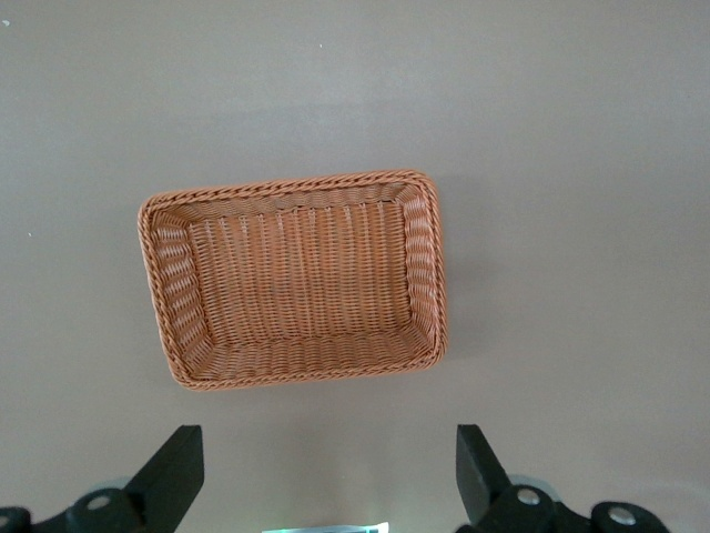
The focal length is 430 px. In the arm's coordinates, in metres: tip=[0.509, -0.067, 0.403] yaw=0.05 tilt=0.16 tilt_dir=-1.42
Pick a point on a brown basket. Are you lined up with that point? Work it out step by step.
Brown basket: at (290, 191)
Going straight down, the gripper lands at: (345, 243)
Error right in the picture ~ -0.060 m
Error up in the picture ~ 0.070 m
Picture right, in the arm's axes = (cos(yaw), sin(yaw)) = (cos(0.05), sin(0.05)) = (0.999, 0.050)
Picture up, in the arm's axes = (-sin(yaw), cos(yaw)) = (-0.050, 0.999)
Move = error right * picture right + error up * picture up = -0.060 * (0.999, 0.050) + 0.070 * (-0.050, 0.999) = (-0.063, 0.067) m
New position = tip + move = (0.509, -0.067) + (-0.063, 0.067) = (0.446, 0.000) m
Length of the move = sqrt((-0.063)**2 + 0.067**2) = 0.092 m
Lined up (within 0.02 m)? 0.092 >= 0.02, so no
